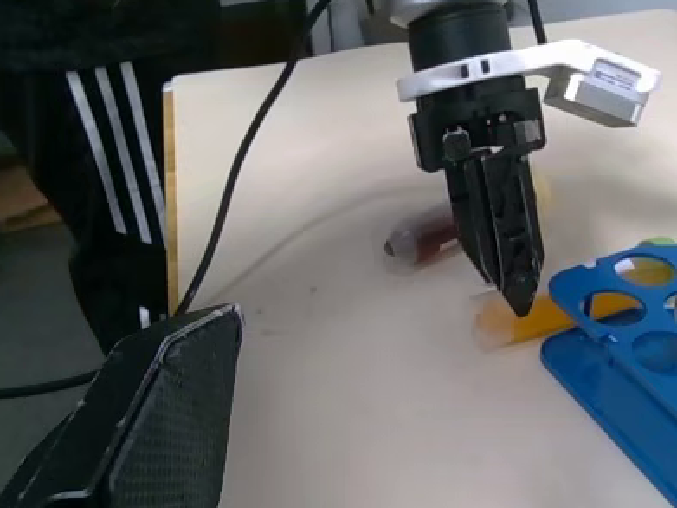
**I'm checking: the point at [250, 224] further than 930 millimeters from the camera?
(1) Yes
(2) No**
(2) No

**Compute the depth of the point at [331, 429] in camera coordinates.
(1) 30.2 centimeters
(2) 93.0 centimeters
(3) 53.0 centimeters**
(1) 30.2 centimeters

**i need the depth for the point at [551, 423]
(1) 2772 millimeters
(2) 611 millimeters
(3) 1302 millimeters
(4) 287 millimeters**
(4) 287 millimeters

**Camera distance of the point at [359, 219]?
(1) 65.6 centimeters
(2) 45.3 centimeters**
(2) 45.3 centimeters

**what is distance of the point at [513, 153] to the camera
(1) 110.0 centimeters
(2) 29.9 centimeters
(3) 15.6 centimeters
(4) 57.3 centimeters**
(2) 29.9 centimeters

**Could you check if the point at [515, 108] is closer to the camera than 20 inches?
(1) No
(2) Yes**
(2) Yes

